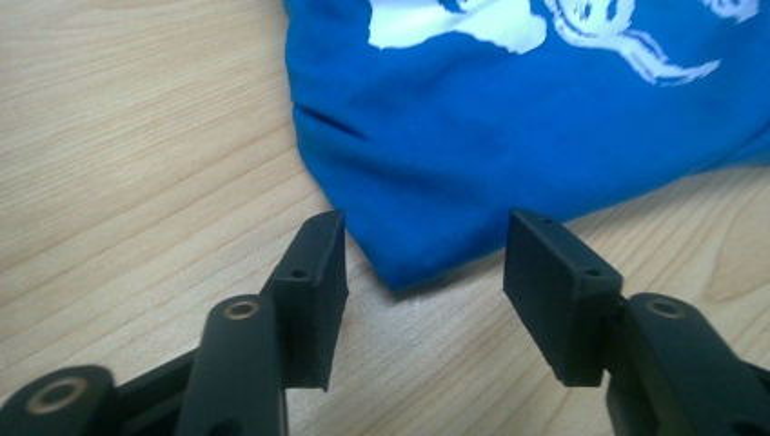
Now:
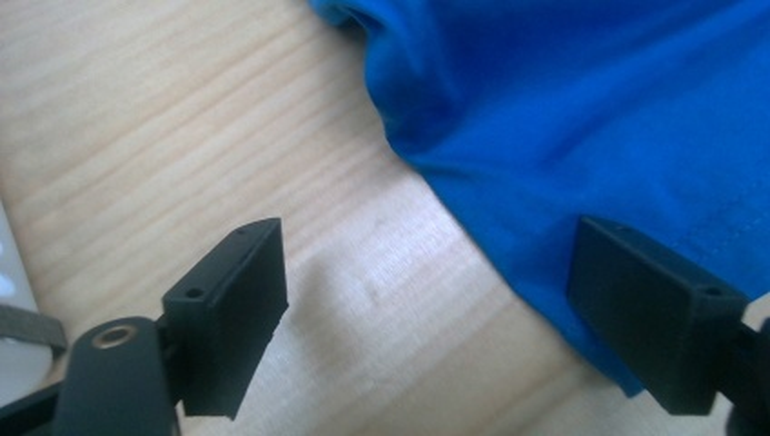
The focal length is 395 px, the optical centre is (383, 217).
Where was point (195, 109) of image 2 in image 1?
[166, 209]
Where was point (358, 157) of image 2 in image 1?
hidden
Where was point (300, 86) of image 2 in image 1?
[278, 195]
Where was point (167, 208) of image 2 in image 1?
[124, 319]
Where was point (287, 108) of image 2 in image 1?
[263, 218]
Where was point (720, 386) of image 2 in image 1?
on the gripper
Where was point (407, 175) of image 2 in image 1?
[379, 304]
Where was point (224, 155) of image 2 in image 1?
[192, 264]
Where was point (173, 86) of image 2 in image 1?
[145, 180]
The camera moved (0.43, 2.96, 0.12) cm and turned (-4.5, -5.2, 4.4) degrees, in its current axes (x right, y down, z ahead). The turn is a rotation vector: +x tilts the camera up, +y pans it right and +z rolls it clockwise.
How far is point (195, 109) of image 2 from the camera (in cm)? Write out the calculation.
Same point in image 1: (166, 209)
Lens distortion: small
Without the rotation = (166, 209) rotated by (4.5, 5.2, -4.4) degrees = (209, 194)
Shift in y = 194 - 109 = 85 px
Pixels from centre = 194 - 217 = -23 px
Depth = (focal length * move down - pixels from centre * move ahead) / shift = (395 * 2.96 - (-23) * 0.12) / 85 = (1169.2 - (-2.76)) / 85 = 1171.96 / 85 = 13.8 cm
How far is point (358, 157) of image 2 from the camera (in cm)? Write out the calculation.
Same point in image 1: hidden, so can't triangulate
Estimated depth ≈ 12.5 cm
